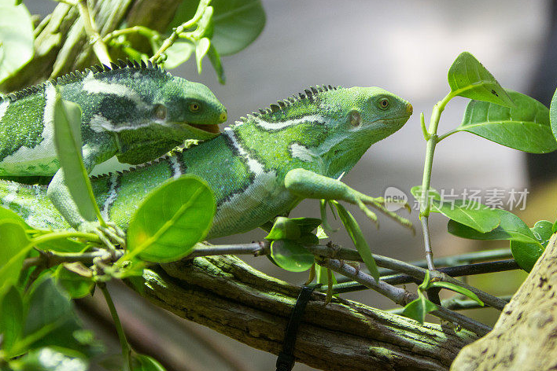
1. Estimate the physical length of the small green leaf at (72, 156) from the picture. (in cm) Just the number.
6.3
2. Let's figure out how wide the thin twig at (403, 295) is. (in cm) Just the number.
0.8
3. How far off is the black cable tie from whoever took this picture (cm)? Just the number.
38.9
4. which one closer to camera, the small green leaf at (72, 156) or the thin twig at (403, 295)?
small green leaf
